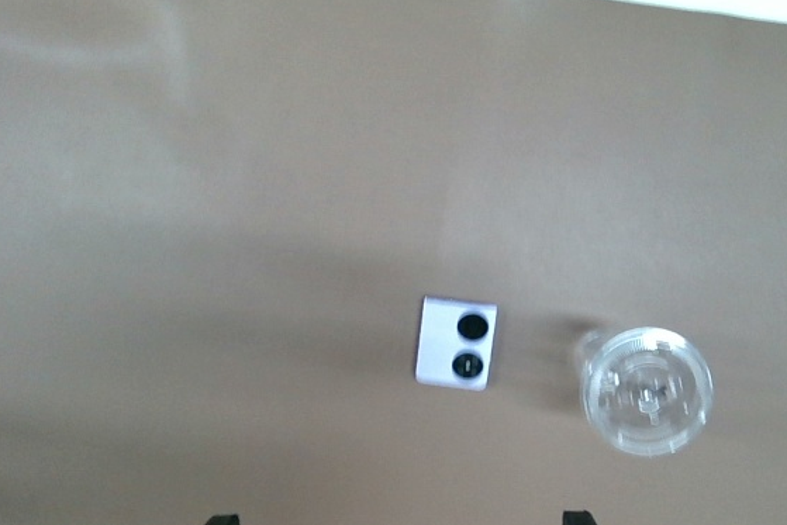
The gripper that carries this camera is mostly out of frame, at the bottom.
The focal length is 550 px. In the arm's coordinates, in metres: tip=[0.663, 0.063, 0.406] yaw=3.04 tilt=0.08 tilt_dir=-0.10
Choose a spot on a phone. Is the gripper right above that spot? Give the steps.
Phone: at (455, 345)
Spot straight below the gripper: (455, 335)
Offset right in the picture ≈ -0.001 m
Offset up in the picture ≈ -0.010 m
Picture right, in the arm's axes = (cos(yaw), sin(yaw)) = (cos(3.04), sin(3.04)) = (-0.995, 0.101)
Picture up, in the arm's axes = (-sin(yaw), cos(yaw)) = (-0.101, -0.995)
Move = offset right × picture right + offset up × picture up = -0.001 × (-0.995, 0.101) + (-0.010) × (-0.101, -0.995) = (0.002, 0.010) m
New position = tip + move = (0.663, 0.063) + (0.002, 0.010) = (0.665, 0.073) m
Length of the move = √(0.002² + 0.010²) = 0.010 m
Lined up (within 0.02 m)? 0.010 < 0.02, so yes
